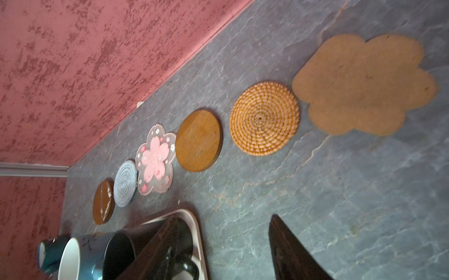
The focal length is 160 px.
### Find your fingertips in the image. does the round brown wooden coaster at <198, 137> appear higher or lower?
higher

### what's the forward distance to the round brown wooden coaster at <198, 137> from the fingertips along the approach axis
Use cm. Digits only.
20

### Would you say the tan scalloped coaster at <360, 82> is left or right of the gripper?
right

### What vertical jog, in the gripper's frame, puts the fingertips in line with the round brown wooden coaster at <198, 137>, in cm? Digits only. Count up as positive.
-4

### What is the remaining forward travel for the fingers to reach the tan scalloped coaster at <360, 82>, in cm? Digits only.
13

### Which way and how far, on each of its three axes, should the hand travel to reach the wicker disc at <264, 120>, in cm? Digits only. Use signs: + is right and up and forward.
(+6, +0, +16)

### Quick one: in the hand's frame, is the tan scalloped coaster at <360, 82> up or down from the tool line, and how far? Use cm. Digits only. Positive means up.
+6

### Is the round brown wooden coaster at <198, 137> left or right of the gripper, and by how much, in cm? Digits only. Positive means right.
-4

